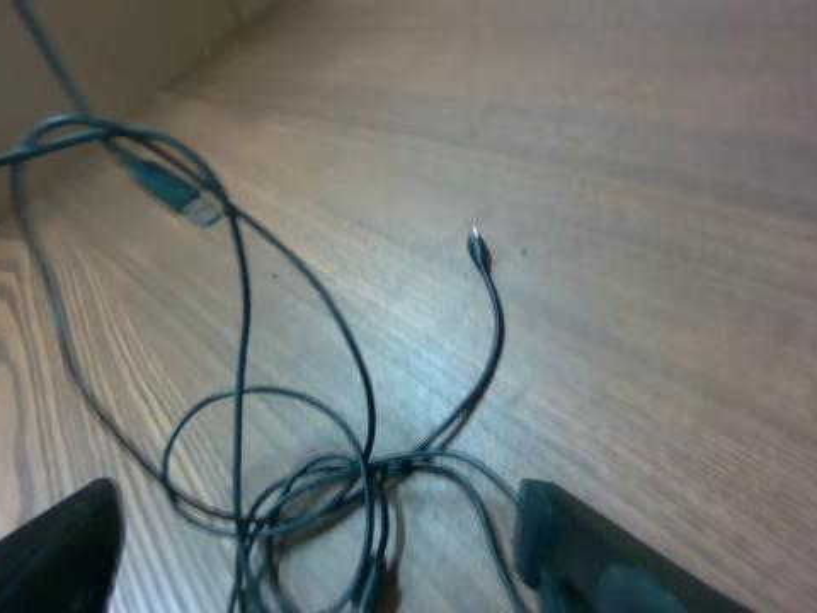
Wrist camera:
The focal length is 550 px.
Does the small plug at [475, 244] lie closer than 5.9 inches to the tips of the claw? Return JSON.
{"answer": false}
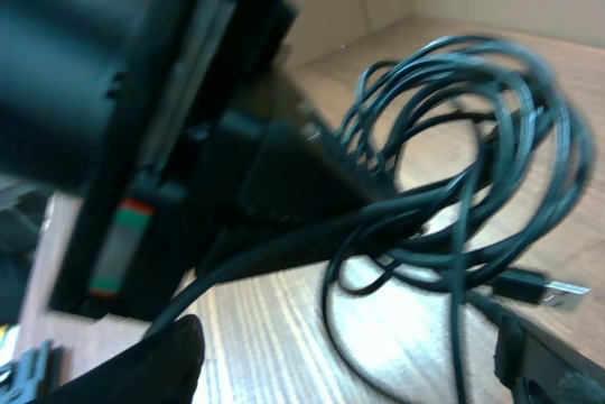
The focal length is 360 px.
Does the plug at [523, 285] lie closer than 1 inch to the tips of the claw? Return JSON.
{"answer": false}
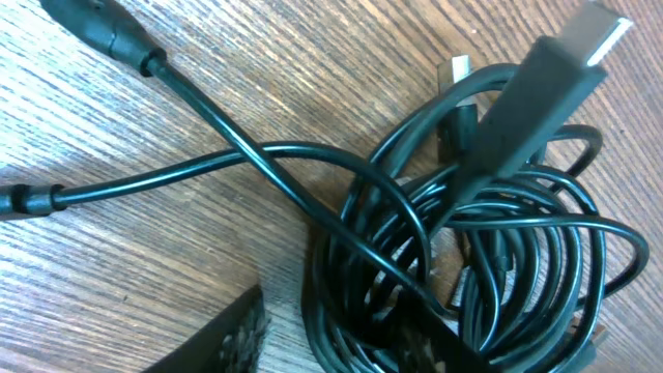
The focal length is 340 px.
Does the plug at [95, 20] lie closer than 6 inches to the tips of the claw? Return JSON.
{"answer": true}
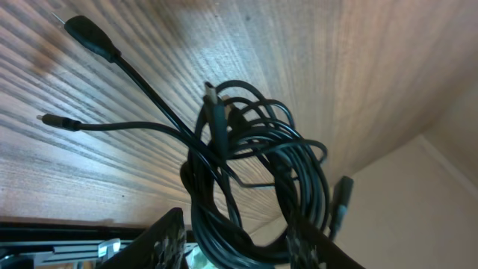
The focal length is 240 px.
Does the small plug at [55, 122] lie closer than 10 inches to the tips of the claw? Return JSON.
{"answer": true}
